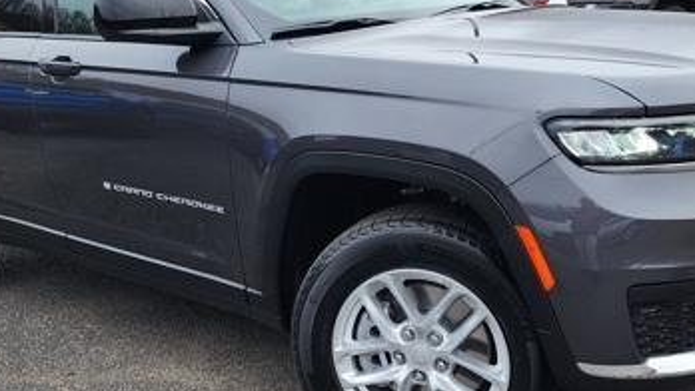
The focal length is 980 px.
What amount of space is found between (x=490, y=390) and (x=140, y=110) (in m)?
1.51

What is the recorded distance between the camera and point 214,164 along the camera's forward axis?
10.2ft

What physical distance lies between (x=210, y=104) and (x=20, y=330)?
1.77 meters

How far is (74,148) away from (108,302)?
1.16m

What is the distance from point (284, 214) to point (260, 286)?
31 centimetres

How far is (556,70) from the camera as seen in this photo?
241 cm

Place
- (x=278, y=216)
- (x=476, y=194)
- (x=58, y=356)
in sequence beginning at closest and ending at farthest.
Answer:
(x=476, y=194) → (x=278, y=216) → (x=58, y=356)

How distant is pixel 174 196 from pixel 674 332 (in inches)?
66.4

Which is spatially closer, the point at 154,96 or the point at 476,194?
the point at 476,194

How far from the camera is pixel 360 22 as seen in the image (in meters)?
3.28

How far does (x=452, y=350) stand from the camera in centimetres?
266

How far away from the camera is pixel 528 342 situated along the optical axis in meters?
2.48

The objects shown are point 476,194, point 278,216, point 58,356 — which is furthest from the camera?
point 58,356

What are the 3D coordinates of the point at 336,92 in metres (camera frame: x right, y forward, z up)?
(-0.03, 2.77, 0.29)

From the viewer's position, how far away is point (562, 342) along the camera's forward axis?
240 cm

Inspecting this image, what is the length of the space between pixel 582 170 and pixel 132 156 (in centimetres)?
169

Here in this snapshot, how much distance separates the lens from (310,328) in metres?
2.85

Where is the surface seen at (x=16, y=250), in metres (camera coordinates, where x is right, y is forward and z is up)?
(-1.85, 5.59, -0.31)

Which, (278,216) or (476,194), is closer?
(476,194)

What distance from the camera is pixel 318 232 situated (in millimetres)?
3092

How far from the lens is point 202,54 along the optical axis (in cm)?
314

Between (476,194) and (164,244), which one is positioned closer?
(476,194)

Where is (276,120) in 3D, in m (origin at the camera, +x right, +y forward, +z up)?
(-0.21, 2.90, 0.22)
